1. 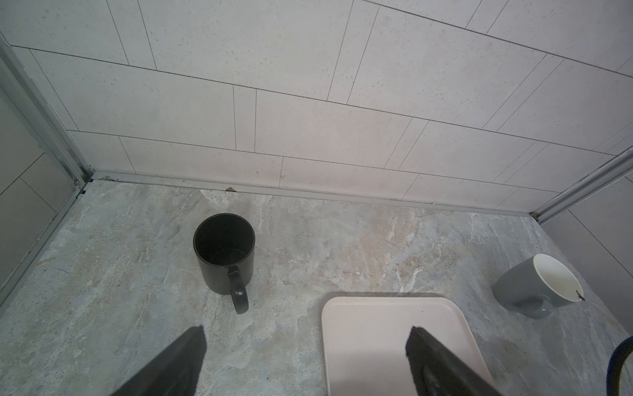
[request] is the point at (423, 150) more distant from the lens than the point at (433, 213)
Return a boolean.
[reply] False
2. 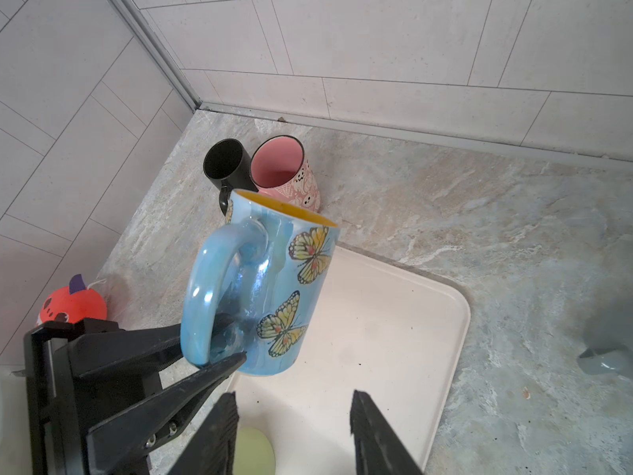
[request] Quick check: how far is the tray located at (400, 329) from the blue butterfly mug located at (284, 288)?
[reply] 10.5 inches
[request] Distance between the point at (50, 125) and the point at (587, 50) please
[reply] 32.6 inches
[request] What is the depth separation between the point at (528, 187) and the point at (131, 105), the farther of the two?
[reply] 7.4 inches
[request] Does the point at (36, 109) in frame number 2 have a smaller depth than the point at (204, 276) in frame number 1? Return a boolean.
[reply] False
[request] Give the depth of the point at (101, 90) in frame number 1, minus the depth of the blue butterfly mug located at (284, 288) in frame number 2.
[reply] 7.6 inches
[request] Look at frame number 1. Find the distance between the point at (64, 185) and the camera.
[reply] 16.6 inches
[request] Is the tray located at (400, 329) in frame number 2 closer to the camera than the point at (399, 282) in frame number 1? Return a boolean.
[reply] True
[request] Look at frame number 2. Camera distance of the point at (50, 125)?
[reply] 19.1 inches
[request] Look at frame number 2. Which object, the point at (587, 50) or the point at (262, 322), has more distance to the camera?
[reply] The point at (587, 50)
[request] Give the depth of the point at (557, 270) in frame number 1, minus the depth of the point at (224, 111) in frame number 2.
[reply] -11.2 inches
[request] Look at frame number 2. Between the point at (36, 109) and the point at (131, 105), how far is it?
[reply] 6.9 inches
